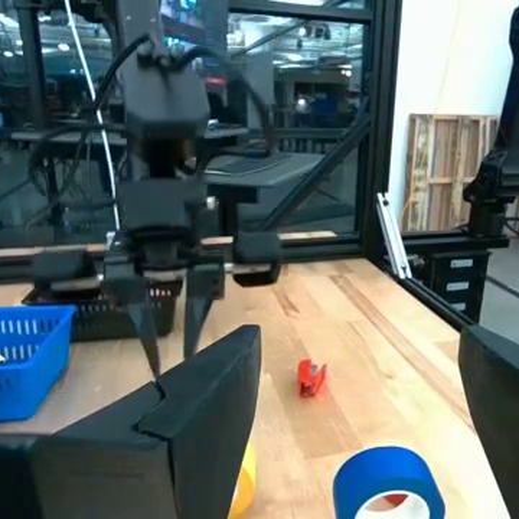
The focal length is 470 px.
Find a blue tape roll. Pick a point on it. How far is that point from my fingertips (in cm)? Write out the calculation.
Where the fingertips would meet: pixel (359, 345), depth ~ 11.0 cm
Blue tape roll: pixel (387, 470), depth ~ 26.4 cm
Forward = object depth - fingertip depth = 26.4 - 11.0 = 15.4 cm
Right of the fingertips ~ 3.0 cm
Down from the fingertips ~ 9.9 cm
Total distance = sqrt(forward**2 + right**2 + down**2) = sqrt(15.4**2 + 3.0**2 + 9.9**2) = 18.6 cm
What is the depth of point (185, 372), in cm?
7.8
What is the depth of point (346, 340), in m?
0.53
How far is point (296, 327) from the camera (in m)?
0.55
